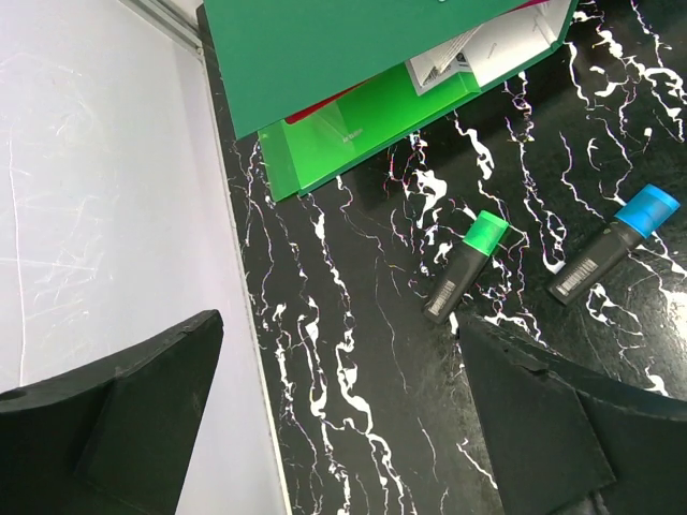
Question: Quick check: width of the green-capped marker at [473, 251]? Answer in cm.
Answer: 2.5 centimeters

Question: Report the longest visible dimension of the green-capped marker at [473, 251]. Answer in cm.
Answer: 10.5 centimeters

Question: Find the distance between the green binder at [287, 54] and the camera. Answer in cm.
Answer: 37.3 centimeters

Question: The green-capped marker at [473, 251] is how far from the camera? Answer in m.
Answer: 0.356 meters

